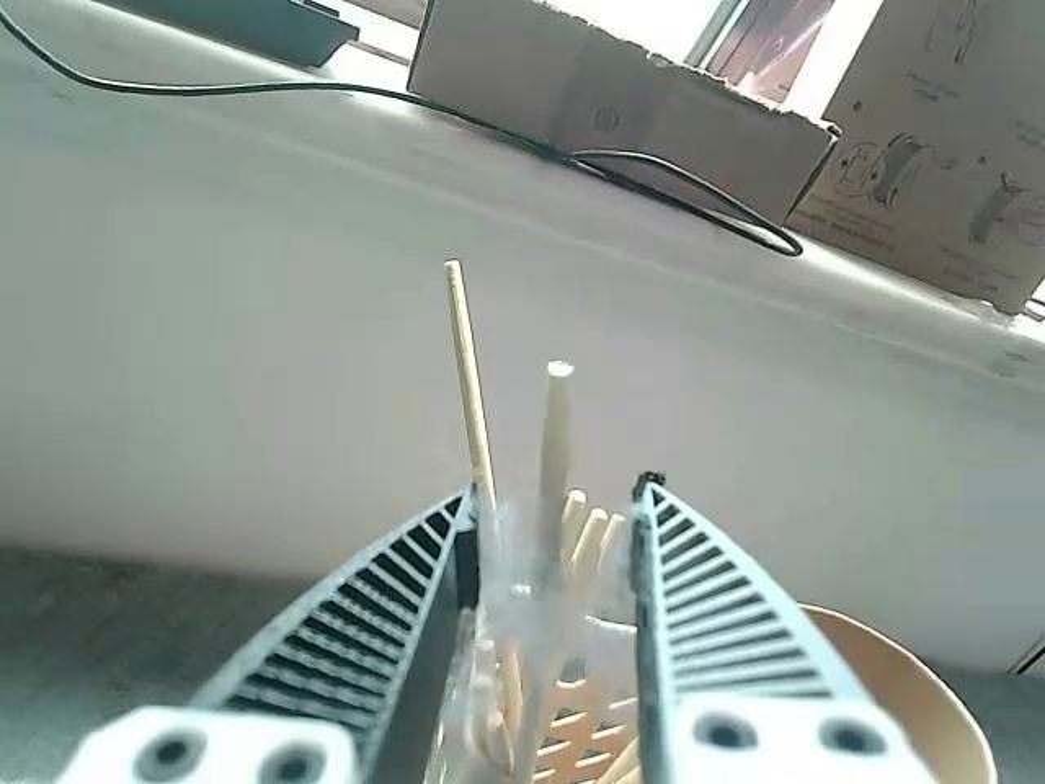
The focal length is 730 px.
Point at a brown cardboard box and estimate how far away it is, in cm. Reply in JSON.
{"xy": [516, 64], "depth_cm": 30.0}
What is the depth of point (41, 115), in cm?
29.2
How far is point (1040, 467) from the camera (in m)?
0.507
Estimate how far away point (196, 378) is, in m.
0.363
